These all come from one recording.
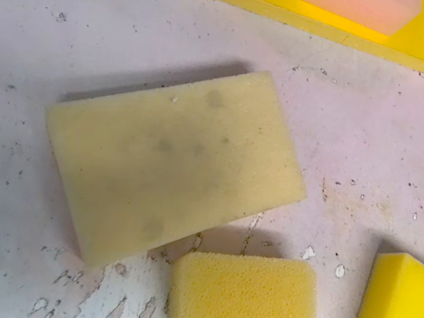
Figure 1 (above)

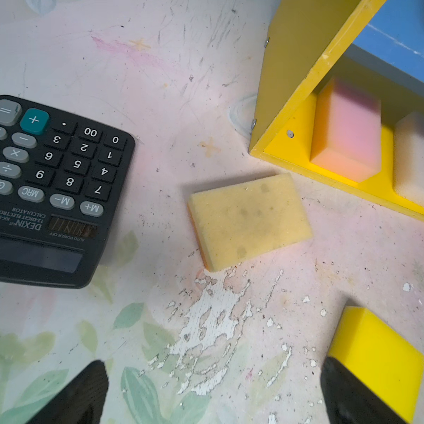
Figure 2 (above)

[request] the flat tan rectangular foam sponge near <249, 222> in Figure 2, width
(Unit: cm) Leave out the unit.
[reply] 6.9
